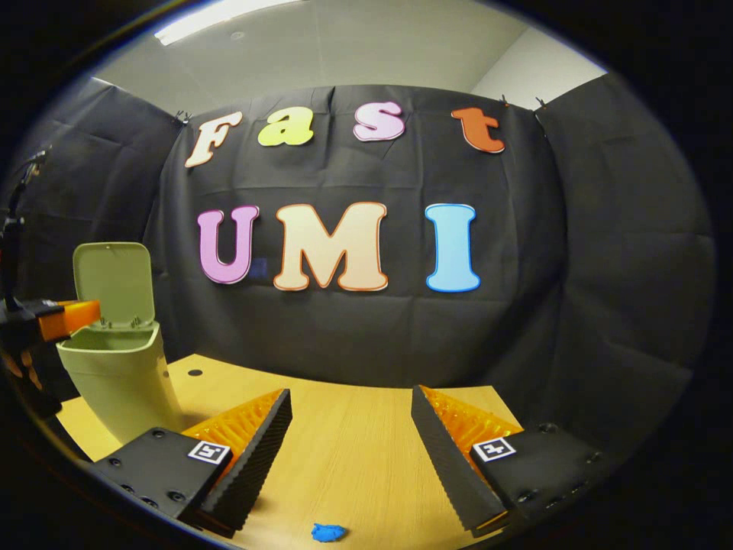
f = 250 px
[request] In this picture, how far from the camera is the spot at pixel [474, 347] (mm)? Format: JSON
[reply] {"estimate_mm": 681}
[request] Depth of the spot at pixel [410, 383] from the viewer (mm)? Format: JSON
[reply] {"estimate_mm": 699}
[request] How far away does the spot at pixel [241, 224] sit from the point where this was shot (mm)? Format: JSON
[reply] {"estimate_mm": 749}
[request] Range to the spot at pixel [278, 315] (mm)? Format: JSON
[reply] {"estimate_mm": 736}
[request] Now find how far the spot at pixel [479, 257] is from the spot at pixel [474, 347]. Answer in mm. Format: JSON
[reply] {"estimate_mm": 303}
[request] Give me the depth of the spot at pixel [479, 257]. Answer in mm. Format: JSON
[reply] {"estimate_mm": 692}
[request] How far apart are the spot at pixel [278, 315] and the spot at pixel [410, 383] in real space, point to point (mm)? Format: JSON
[reply] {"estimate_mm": 478}
